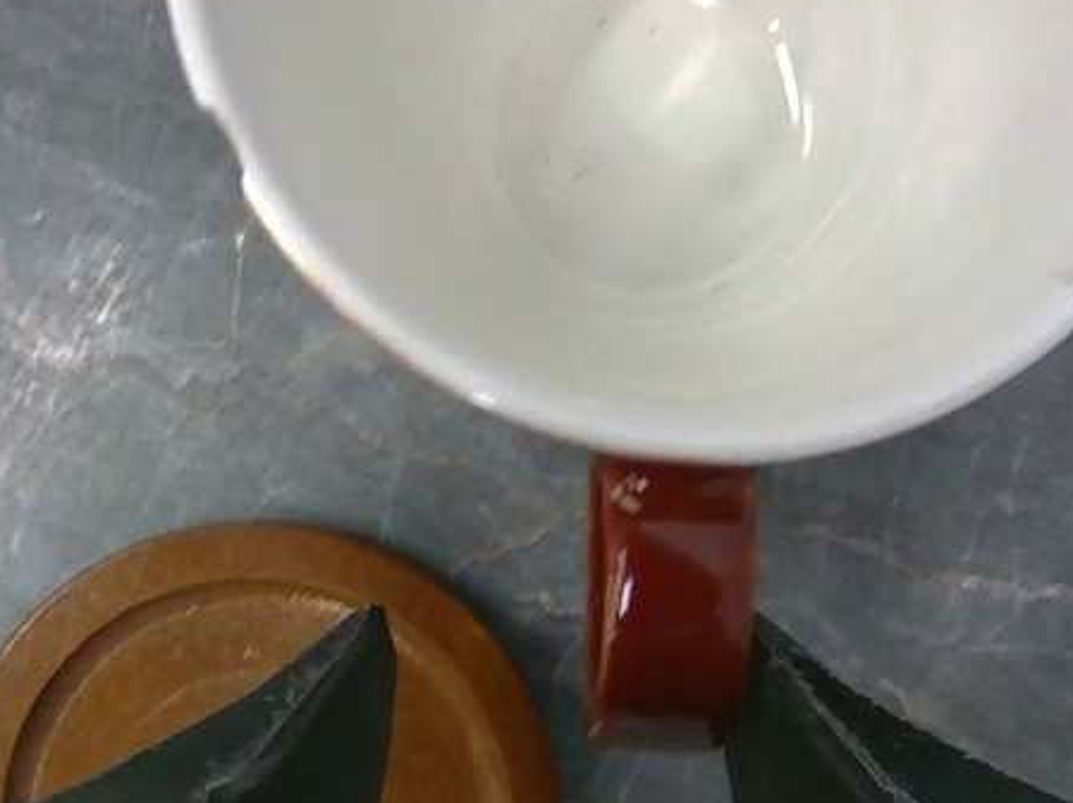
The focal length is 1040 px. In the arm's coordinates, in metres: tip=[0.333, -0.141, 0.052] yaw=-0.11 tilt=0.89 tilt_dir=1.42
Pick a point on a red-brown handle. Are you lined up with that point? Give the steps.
Red-brown handle: at (672, 603)
Where the gripper would land if lowered vertically: (552, 626)
Gap right in the picture ≈ 0.011 m
Gap up in the picture ≈ 0.006 m
Picture right, in the arm's axes = (cos(yaw), sin(yaw)) = (cos(-0.11), sin(-0.11)) = (0.994, -0.110)
Picture up, in the arm's axes = (-sin(yaw), cos(yaw)) = (0.110, 0.994)
Move = gap right · picture right + gap up · picture up = 0.011 · (0.994, -0.110) + 0.006 · (0.110, 0.994) = (0.012, 0.005) m
Goal = tip + move = (0.333, -0.141) + (0.012, 0.005) = (0.345, -0.136) m
Length of the move = √(0.012² + 0.005²) = 0.013 m
Lined up (within 0.02 m)? 0.013 < 0.02, so yes
